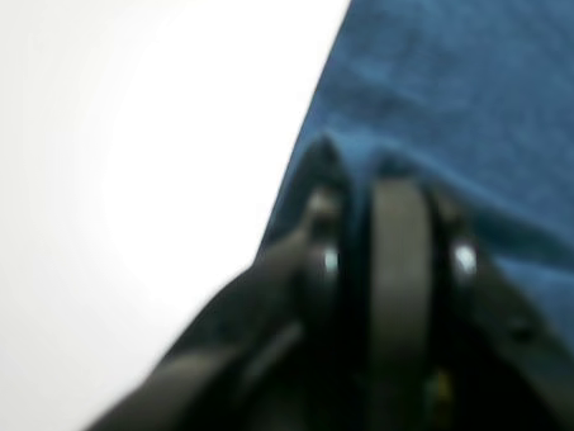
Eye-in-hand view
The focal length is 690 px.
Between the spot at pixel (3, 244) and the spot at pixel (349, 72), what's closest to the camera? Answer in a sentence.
The spot at pixel (3, 244) sits closer.
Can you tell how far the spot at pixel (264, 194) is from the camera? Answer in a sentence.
The camera is 189 mm from the spot at pixel (264, 194).
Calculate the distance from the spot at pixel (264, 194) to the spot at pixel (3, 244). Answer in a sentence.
It comes to 65 mm.
